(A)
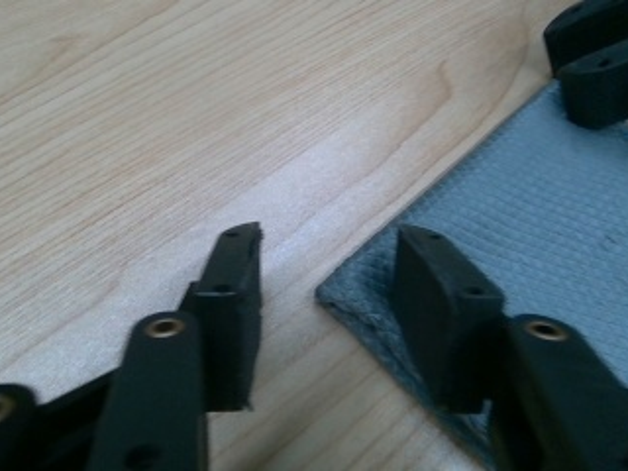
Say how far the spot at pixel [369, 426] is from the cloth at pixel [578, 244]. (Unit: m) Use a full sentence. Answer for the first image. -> From the spot at pixel [369, 426] to the cloth at pixel [578, 244] it is 0.079 metres.
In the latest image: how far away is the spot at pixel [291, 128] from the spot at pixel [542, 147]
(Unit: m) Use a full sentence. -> The segment joining the spot at pixel [542, 147] and the spot at pixel [291, 128] has a length of 0.081 metres.
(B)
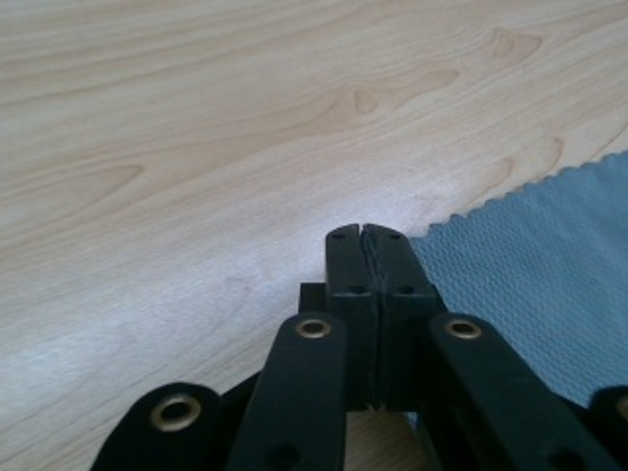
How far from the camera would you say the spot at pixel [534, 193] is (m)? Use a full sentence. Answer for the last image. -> In camera coordinates, the spot at pixel [534, 193] has a depth of 0.188 metres.
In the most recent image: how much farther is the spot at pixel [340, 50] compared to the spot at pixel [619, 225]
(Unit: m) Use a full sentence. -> Depth-wise, the spot at pixel [340, 50] exceeds the spot at pixel [619, 225] by 0.034 metres.
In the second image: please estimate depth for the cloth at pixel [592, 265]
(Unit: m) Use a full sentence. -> Measured from the camera, the cloth at pixel [592, 265] is 0.172 metres away.
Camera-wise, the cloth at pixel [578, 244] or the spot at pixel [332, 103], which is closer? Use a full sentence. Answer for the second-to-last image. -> Of the spot at pixel [332, 103] and the cloth at pixel [578, 244], the one nearer the lens is the cloth at pixel [578, 244].
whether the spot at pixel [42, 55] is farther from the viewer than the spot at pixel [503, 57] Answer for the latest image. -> No
